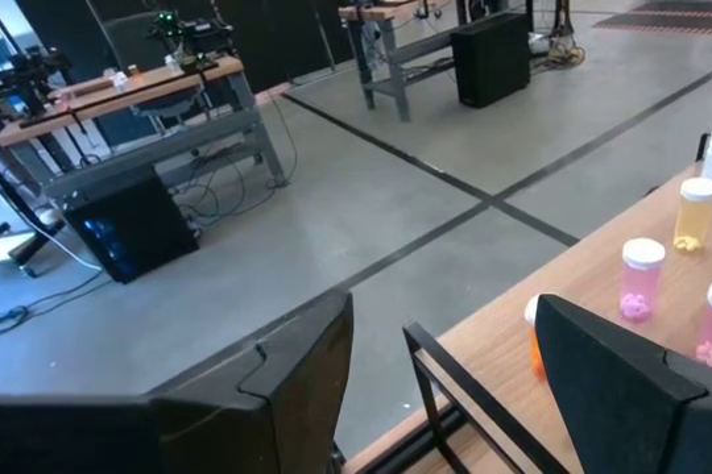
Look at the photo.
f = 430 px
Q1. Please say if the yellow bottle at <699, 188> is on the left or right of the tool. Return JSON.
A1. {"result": "right"}

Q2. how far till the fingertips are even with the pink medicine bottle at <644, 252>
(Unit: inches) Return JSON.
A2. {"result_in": 7.0}

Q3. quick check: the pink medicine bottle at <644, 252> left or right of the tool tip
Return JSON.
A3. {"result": "right"}

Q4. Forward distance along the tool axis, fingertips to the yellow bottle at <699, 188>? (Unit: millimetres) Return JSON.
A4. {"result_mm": 241}

